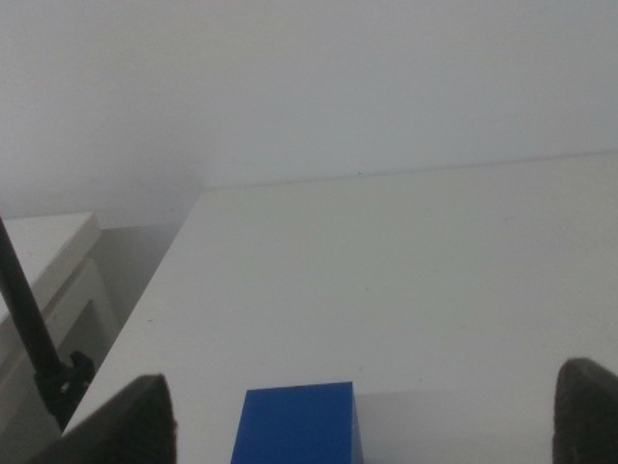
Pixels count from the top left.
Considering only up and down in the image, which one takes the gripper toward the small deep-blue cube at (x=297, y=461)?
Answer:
down
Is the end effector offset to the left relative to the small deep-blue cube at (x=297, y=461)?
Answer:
no
